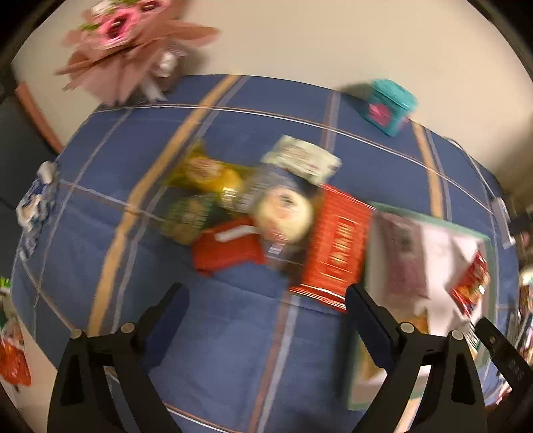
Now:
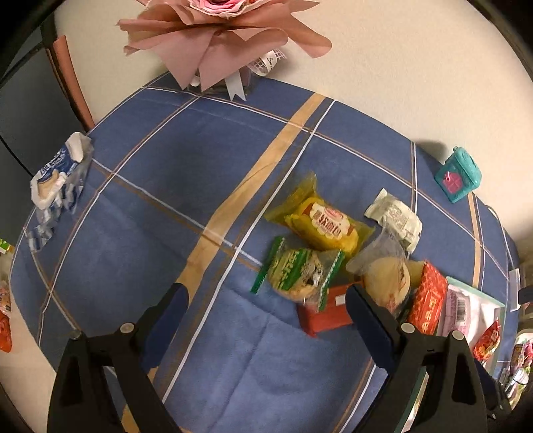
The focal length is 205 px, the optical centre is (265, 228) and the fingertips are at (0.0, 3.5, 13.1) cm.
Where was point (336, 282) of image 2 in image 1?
[214, 220]
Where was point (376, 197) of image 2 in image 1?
[275, 143]
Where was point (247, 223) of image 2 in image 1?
[155, 192]
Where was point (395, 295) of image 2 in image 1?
[279, 223]
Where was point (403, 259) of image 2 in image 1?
[288, 188]
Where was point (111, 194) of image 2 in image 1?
[73, 200]
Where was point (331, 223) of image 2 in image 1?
[199, 170]
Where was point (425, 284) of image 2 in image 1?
[328, 210]
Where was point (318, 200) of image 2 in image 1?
[201, 157]
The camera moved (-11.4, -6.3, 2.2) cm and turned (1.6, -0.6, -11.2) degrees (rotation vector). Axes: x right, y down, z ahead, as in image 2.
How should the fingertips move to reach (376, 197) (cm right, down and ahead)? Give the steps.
Match in image 1: (275, 143)
Lens distortion: too large to triangulate
Depth ~ 25.8 cm
Right of the camera ~ 15.8 cm
Down from the camera ~ -4.4 cm
From the fingertips = (right, down, depth) - fingertips = (15.8, -4.4, 25.8) - (0.0, 3.5, 13.1) = (15.8, -7.9, 12.7) cm
Between the fingers? no
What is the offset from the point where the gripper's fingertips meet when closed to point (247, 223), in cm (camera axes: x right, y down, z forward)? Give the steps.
Match in image 1: (155, 192)
Lens distortion: too large to triangulate
Depth ~ 22.7 cm
Right of the camera = (x - centre x) * depth / focal length = (247 - 265) * 22.7 / 205 = -2.0 cm
Down from the camera = (y - centre y) * depth / focal length = (223 - 228) * 22.7 / 205 = -0.6 cm
From the fingertips = (right, down, depth) - fingertips = (-2.0, -0.6, 22.7) - (0.0, 3.5, 13.1) = (-2.0, -4.1, 9.6) cm
Between the fingers? no
